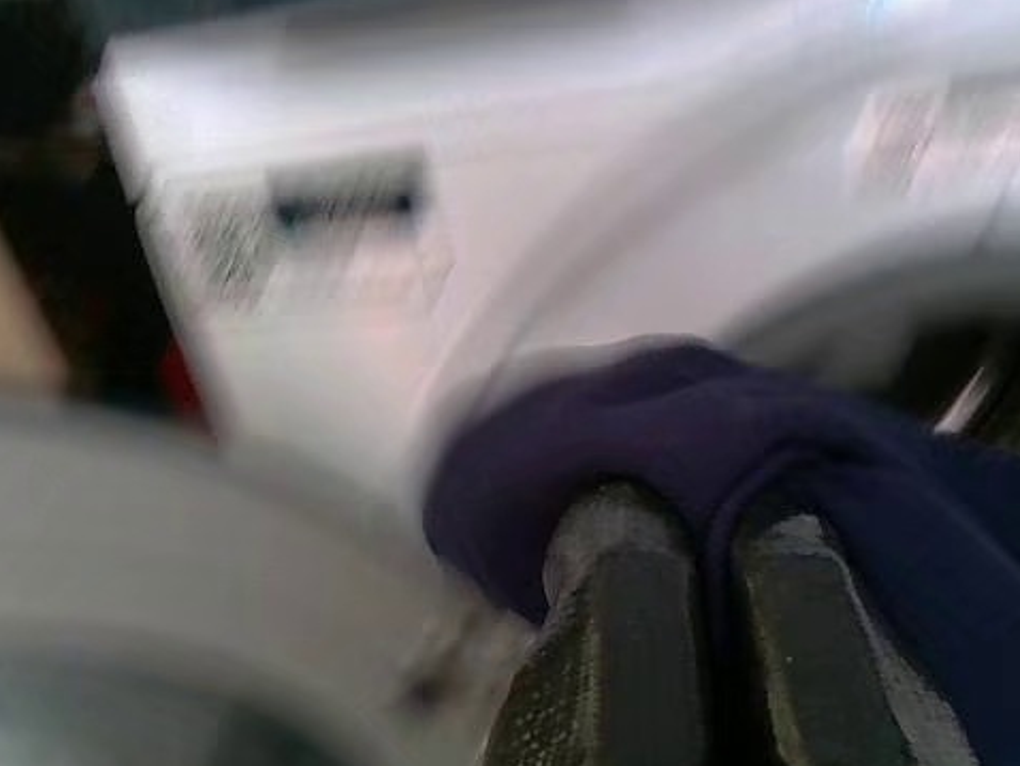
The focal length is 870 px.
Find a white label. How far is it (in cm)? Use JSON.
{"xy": [965, 133], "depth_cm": 27.4}
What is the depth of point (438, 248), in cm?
28.5
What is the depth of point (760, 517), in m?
0.08
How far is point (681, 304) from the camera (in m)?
0.30
